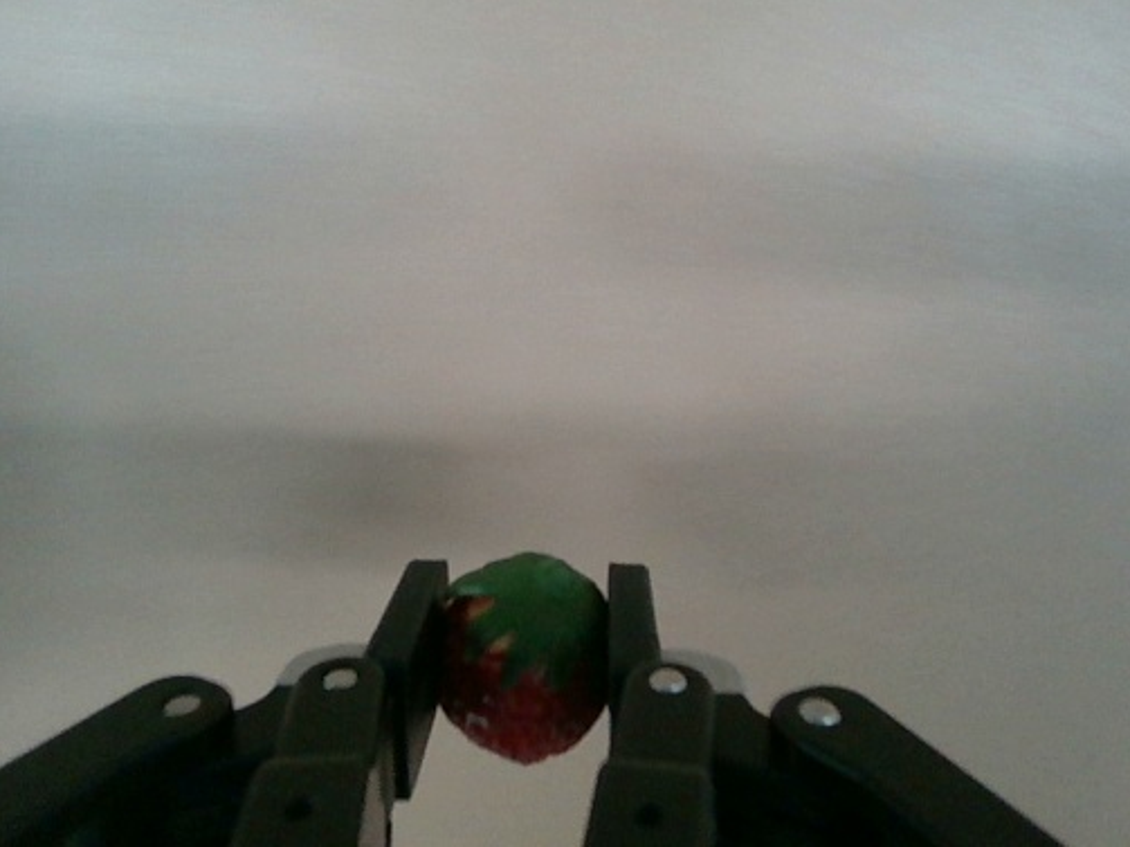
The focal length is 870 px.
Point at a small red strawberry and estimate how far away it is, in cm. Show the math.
Pixel: (524, 654)
Opposite edges: (523, 553), (523, 762)
Size in the image = 762 - 553 = 209 px
True size: about 3.2 cm
Depth = focal length * true size / size in the image = 870 * 3.2 / 209 = 13.3 cm
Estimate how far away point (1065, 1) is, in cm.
20.5
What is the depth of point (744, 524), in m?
0.231
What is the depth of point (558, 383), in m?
0.224
